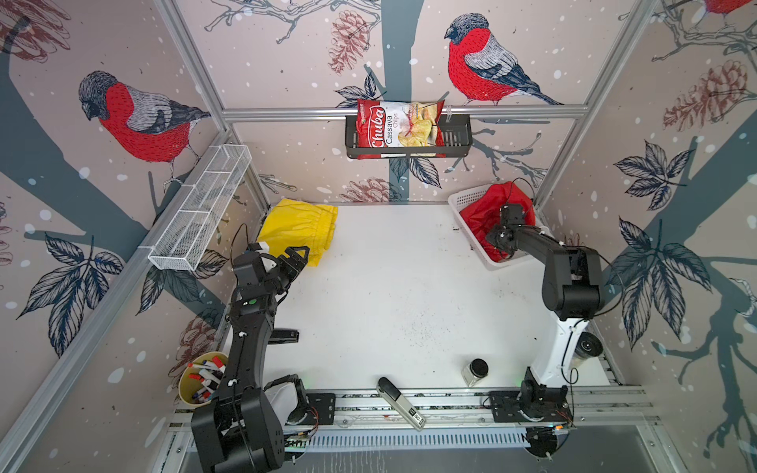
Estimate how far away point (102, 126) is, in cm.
58.6
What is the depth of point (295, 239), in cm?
108.7
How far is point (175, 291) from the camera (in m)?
0.767
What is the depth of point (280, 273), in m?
0.720
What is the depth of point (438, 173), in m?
1.201
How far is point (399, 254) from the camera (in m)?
1.078
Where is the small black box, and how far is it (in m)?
(291, 336), 0.841 m
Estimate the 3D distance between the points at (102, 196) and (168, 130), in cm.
26.6
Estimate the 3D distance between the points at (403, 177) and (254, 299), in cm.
79.4
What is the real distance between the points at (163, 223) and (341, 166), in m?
0.630
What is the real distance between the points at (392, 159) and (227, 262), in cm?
71.9
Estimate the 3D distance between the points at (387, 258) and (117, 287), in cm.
73.4
